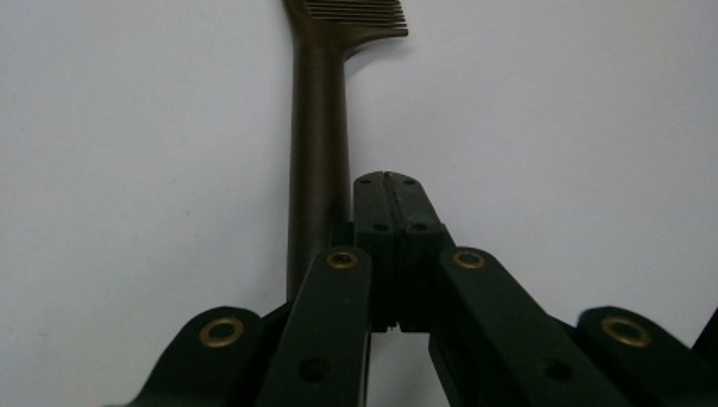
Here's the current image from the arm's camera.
### How far is the comb handle from where the picture was taken in inches?
4.2 inches

